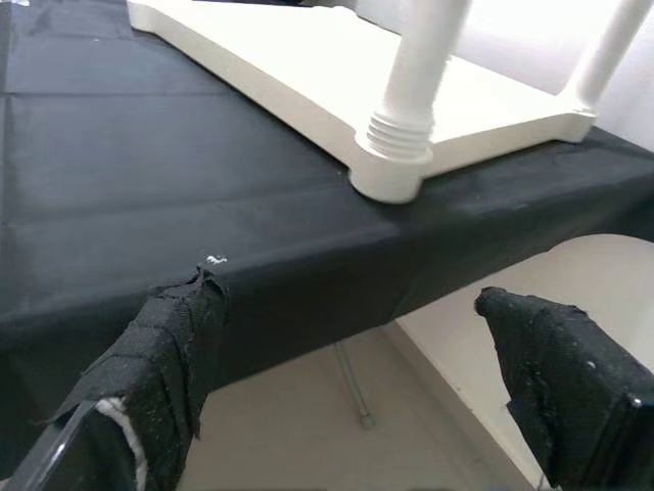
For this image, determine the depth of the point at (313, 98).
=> About 31.2 cm
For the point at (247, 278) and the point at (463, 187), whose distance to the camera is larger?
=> The point at (463, 187)
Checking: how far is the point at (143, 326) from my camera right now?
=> About 7.2 cm
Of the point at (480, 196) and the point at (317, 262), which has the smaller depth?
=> The point at (317, 262)
